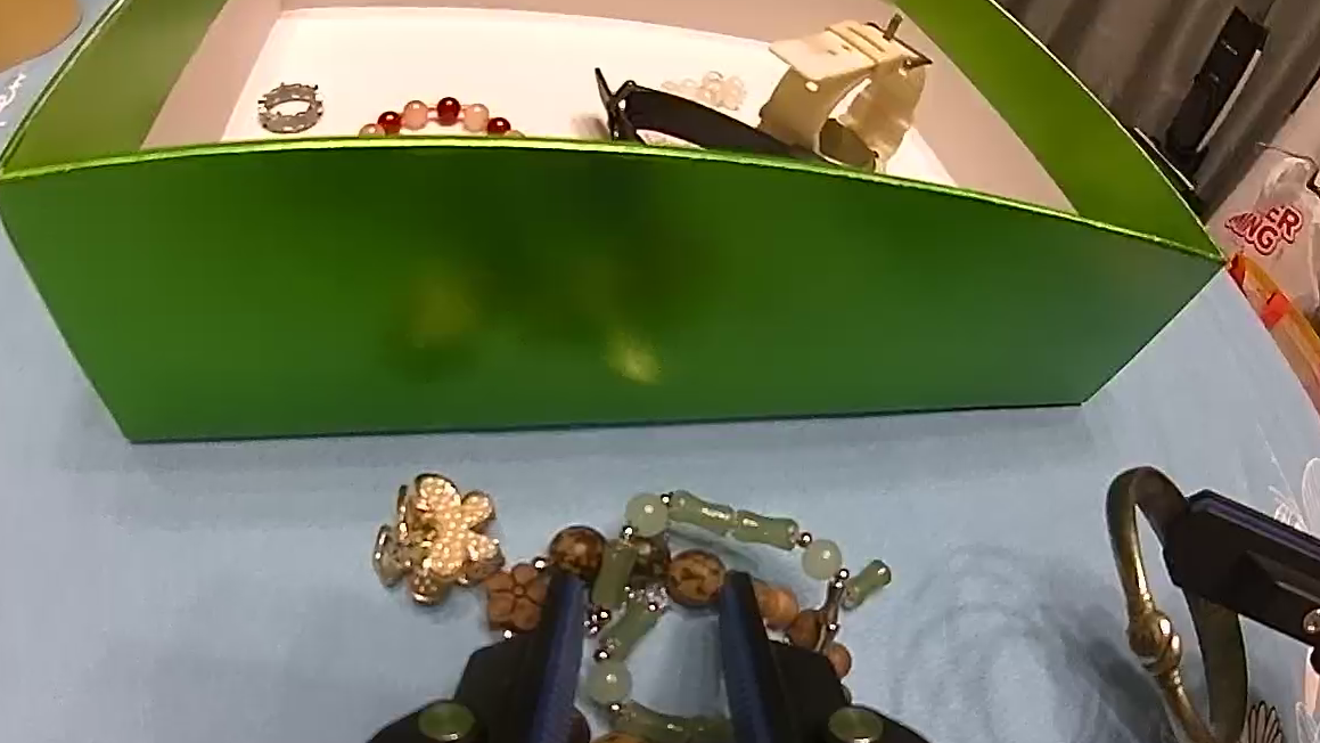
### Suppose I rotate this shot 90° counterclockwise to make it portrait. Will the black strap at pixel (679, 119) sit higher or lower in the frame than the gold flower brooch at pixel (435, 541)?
Higher.

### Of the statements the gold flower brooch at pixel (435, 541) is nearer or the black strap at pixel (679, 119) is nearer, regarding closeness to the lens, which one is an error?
The black strap is nearer.

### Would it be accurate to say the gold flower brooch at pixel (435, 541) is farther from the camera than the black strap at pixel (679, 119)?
No.

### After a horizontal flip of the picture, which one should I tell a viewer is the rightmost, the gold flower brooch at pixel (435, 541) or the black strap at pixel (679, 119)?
The gold flower brooch.

